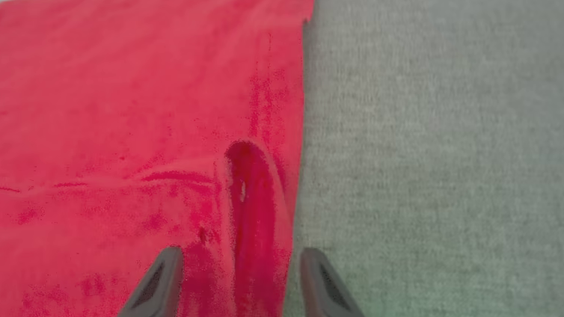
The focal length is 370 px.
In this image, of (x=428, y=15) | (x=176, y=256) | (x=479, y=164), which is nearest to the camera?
(x=176, y=256)

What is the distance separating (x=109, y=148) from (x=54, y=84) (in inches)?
2.39

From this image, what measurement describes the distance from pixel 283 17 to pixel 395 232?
0.359 ft

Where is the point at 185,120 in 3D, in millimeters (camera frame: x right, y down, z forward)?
(-39, -15, 149)

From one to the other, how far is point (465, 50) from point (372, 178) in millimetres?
78

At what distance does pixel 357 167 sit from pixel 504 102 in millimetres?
63

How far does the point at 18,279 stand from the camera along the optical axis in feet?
0.36

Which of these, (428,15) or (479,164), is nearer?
(479,164)

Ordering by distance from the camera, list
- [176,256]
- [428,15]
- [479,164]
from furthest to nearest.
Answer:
[428,15]
[479,164]
[176,256]

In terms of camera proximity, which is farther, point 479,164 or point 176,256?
point 479,164

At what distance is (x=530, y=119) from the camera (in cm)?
14.6

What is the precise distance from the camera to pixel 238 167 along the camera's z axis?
12.5 cm

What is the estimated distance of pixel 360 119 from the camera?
5.92 inches

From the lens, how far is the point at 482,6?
188 millimetres

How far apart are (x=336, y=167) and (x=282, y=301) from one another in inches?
2.12

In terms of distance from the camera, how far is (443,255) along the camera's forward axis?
0.386 ft

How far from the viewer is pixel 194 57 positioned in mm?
173

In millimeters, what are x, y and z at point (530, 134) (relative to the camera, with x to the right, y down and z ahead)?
(88, -8, 142)

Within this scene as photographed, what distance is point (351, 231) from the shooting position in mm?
123

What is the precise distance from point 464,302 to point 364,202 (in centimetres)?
4.1

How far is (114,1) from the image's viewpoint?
215 millimetres

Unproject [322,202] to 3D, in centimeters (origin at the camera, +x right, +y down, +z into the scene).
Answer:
(1.4, 1.6, 13.0)

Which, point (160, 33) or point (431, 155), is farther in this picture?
point (160, 33)
